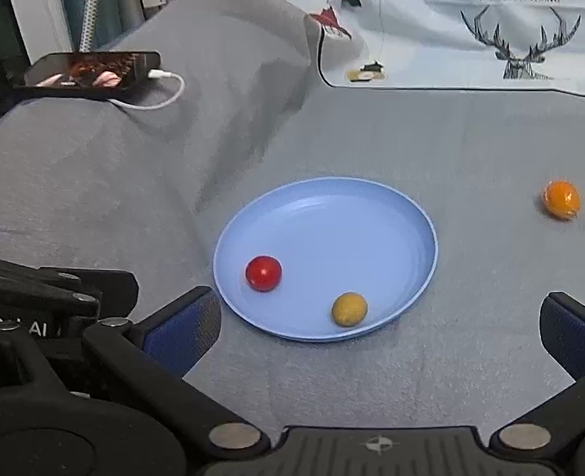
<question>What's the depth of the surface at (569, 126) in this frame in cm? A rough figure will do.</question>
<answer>About 54cm</answer>
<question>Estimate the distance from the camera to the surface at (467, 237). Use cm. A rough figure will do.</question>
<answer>About 45cm</answer>
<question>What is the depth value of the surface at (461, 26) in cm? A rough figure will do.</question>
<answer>About 70cm</answer>
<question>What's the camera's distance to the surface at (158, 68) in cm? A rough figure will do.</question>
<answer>About 48cm</answer>
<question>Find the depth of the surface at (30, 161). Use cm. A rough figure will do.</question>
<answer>About 39cm</answer>
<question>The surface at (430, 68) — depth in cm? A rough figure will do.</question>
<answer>About 71cm</answer>
